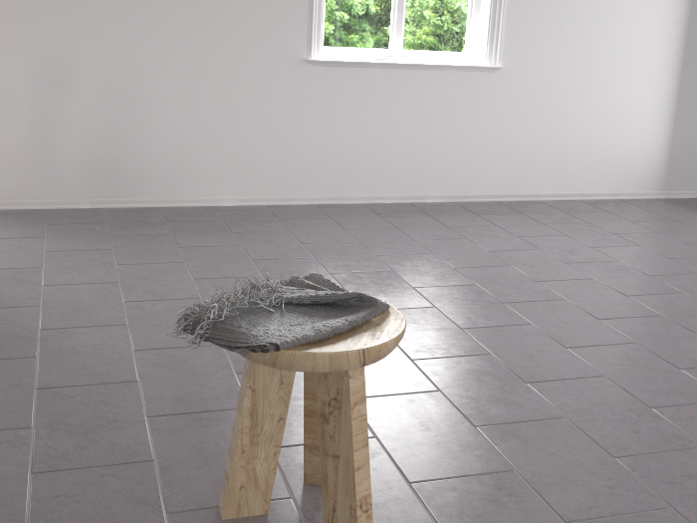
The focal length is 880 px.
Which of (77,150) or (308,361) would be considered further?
(77,150)

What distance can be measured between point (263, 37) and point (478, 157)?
1564 millimetres

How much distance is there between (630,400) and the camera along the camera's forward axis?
2.82m

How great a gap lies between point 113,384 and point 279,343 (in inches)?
44.3

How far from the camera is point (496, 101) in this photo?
548 cm

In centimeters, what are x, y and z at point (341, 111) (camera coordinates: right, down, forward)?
(-4, -89, 519)

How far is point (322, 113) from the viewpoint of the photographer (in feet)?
16.9

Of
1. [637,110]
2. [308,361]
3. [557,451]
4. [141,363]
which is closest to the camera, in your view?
[308,361]

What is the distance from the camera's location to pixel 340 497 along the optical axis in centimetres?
203

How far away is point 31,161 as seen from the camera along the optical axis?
4.76 m

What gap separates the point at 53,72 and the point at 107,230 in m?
0.93

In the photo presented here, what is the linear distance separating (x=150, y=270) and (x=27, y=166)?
4.43 feet

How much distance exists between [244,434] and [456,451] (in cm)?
69

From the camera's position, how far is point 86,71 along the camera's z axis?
4706 mm

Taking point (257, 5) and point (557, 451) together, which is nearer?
point (557, 451)

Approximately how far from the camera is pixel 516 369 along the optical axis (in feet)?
9.93

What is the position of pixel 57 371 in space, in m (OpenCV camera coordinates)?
(-0.92, 0.34, 2.82)

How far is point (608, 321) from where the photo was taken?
3.55 m

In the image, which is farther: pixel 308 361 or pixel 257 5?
pixel 257 5

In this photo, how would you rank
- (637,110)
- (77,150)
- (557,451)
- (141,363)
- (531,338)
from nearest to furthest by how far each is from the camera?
(557,451), (141,363), (531,338), (77,150), (637,110)

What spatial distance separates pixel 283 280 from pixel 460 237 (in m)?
2.61

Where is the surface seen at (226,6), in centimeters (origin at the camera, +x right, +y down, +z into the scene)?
(-67, -141, 482)

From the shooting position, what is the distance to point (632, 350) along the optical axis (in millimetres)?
3255
